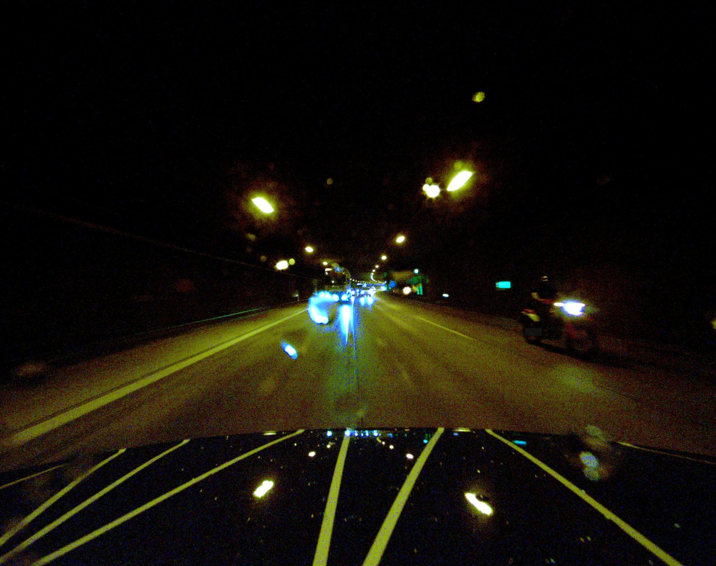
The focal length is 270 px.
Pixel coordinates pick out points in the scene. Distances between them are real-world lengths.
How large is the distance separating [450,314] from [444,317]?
1747mm

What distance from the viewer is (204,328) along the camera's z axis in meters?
11.8

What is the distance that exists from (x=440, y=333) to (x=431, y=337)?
1.03 m

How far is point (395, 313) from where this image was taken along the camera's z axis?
1800 cm

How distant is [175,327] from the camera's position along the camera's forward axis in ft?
36.7

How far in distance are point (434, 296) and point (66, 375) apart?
1079 inches

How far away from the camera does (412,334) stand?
9822 millimetres

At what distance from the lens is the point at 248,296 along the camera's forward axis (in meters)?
19.6

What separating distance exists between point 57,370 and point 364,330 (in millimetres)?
8659

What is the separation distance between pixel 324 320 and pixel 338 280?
17.3 m

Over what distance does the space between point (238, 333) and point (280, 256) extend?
14219 mm

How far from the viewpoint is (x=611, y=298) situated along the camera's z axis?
912cm

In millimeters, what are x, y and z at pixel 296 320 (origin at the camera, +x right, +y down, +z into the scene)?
(-3463, 2088, 15051)

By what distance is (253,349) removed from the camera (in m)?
7.71

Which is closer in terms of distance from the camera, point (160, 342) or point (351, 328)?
point (160, 342)

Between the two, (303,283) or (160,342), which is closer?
(160,342)

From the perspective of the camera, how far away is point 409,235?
18.1m

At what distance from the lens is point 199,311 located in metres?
13.1

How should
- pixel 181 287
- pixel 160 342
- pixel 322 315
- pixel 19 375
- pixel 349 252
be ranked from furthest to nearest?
pixel 349 252, pixel 322 315, pixel 181 287, pixel 160 342, pixel 19 375

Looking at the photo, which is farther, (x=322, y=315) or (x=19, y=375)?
(x=322, y=315)

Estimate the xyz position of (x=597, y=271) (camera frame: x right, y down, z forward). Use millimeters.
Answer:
(8258, -375, 9651)

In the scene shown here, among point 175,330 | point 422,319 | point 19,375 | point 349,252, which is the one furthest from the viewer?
point 349,252

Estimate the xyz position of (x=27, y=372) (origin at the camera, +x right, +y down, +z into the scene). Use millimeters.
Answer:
(-6953, 1876, 5433)
